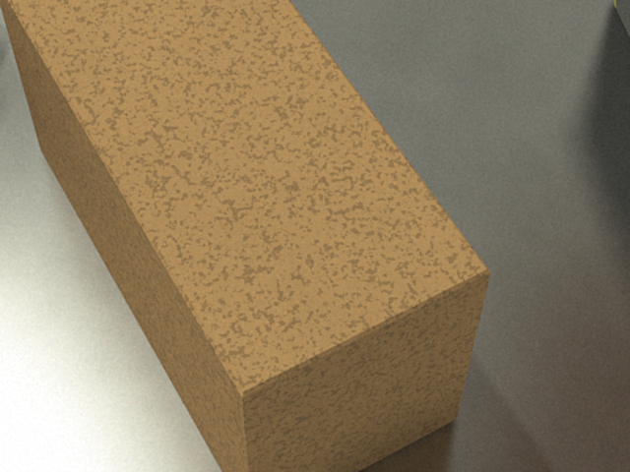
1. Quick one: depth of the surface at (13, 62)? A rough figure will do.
Approx. 0.45 meters
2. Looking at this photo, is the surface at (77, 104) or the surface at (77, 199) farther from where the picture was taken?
The surface at (77, 199)
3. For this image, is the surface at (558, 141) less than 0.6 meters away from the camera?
Yes
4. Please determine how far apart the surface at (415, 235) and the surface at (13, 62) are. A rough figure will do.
Approx. 0.19 meters
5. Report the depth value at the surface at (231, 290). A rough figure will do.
Approx. 0.31 meters
